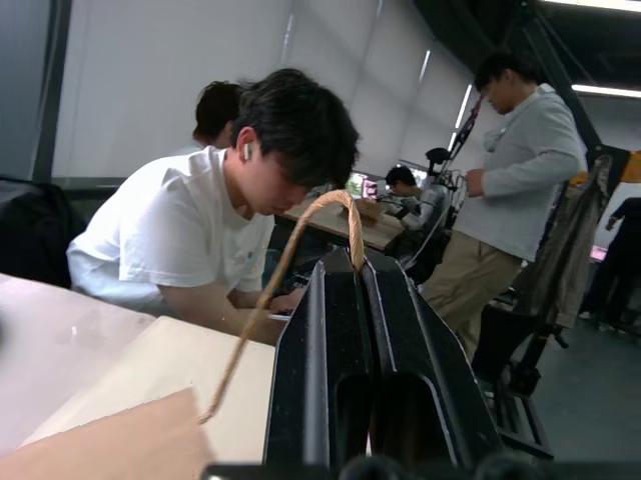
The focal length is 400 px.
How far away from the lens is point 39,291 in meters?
0.575

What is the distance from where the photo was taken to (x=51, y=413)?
0.369 metres

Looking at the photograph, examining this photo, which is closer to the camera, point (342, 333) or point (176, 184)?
point (342, 333)

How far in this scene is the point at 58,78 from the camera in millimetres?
1051

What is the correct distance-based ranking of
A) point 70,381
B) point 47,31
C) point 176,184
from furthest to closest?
point 47,31 > point 176,184 > point 70,381

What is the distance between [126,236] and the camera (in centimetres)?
71.3

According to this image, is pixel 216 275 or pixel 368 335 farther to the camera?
pixel 216 275

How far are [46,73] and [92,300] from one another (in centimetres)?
77.8

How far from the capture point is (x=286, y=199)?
0.747 metres

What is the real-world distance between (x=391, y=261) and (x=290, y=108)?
0.626 m

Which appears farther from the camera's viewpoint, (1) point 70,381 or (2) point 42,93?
(2) point 42,93

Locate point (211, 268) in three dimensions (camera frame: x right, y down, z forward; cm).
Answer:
(-20.8, 5.1, 77.0)

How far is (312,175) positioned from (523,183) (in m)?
0.931

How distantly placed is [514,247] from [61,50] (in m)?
1.527

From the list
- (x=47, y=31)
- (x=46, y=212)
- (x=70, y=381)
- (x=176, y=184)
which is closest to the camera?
(x=70, y=381)

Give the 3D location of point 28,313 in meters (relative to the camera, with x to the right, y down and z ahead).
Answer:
(-0.381, 0.094, 0.515)

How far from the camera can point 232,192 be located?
810 mm

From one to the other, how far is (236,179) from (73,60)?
70.2cm

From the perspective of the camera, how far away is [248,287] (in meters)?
1.012

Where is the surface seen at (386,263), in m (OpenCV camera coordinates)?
(0.014, 0.004, 0.083)

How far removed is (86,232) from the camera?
2.750 ft

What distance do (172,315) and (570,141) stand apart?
1333 millimetres

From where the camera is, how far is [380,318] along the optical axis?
0.068m
